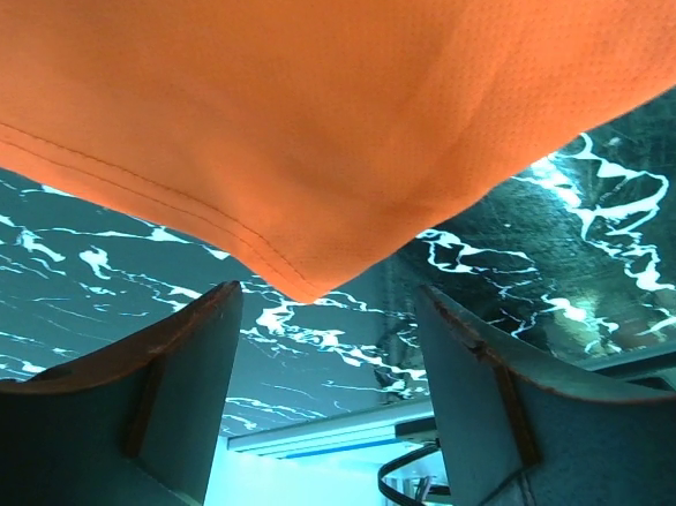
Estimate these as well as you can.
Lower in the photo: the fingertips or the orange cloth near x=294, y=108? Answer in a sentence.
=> The fingertips are lower in the photo.
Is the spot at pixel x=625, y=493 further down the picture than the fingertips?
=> Yes.
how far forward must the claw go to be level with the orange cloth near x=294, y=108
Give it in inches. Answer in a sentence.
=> The along-axis distance from the fingertips to the orange cloth near x=294, y=108 works out to 0.3 in.
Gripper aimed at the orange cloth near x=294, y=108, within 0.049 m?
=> No
